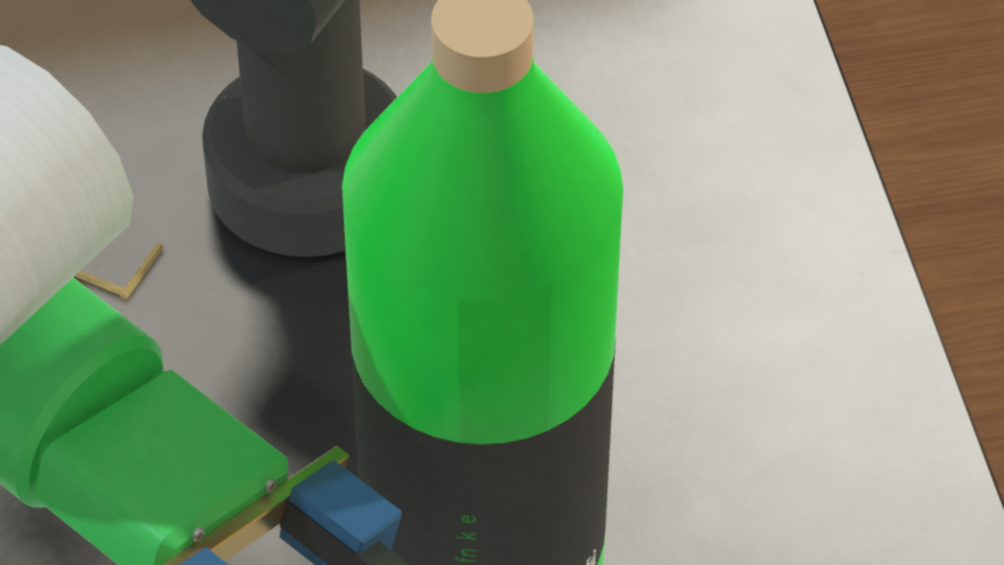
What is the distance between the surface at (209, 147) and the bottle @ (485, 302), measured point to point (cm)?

Around 31.9 cm.

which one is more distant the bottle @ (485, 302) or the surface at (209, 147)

The surface at (209, 147) is the more distant one.

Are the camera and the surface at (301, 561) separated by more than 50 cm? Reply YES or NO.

YES.

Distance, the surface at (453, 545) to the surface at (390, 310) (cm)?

roughly 12.2 cm

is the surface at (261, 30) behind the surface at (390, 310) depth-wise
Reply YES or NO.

YES.

